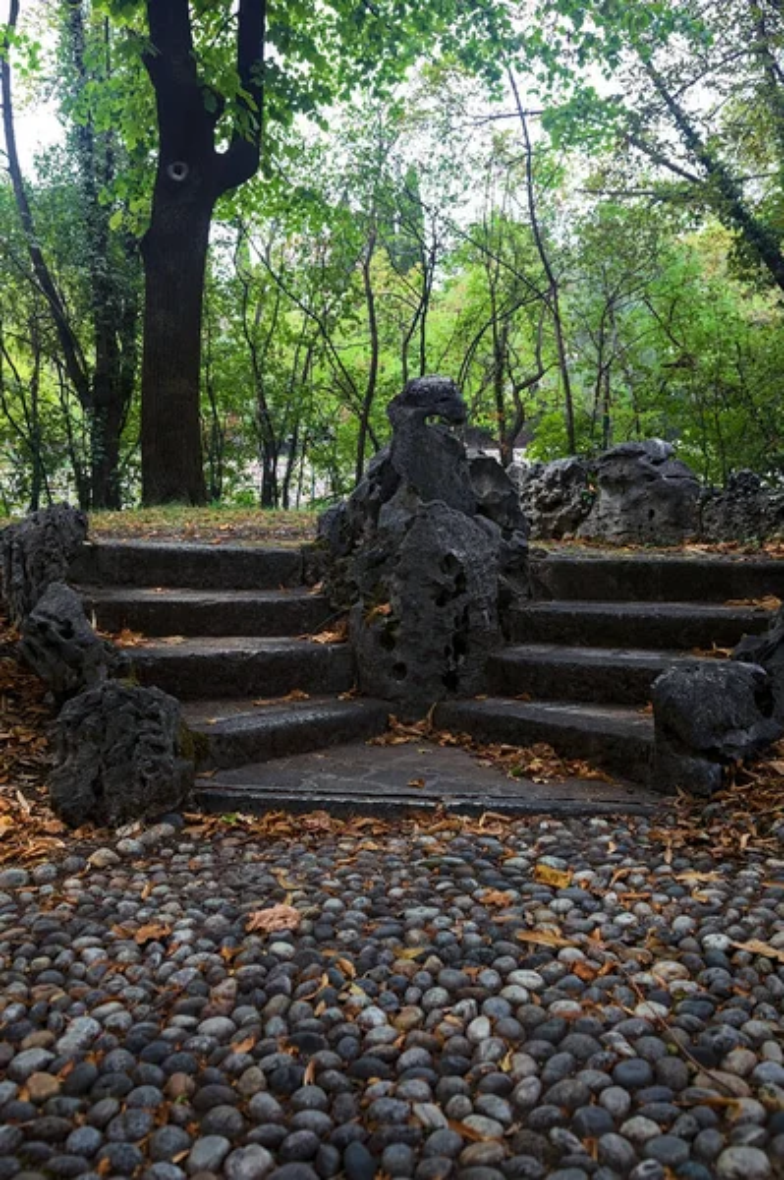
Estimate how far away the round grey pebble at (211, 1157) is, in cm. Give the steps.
Edges: (188, 1154), (227, 1154)
True span ≈ 6.7 cm
Span in pixels = 227 − 188 = 39 px
Focal length ≈ 920 px
Distance from the camera = focal length × true span ÷ span in pixels = 920 × 6.7 ÷ 39 = 158.1 cm
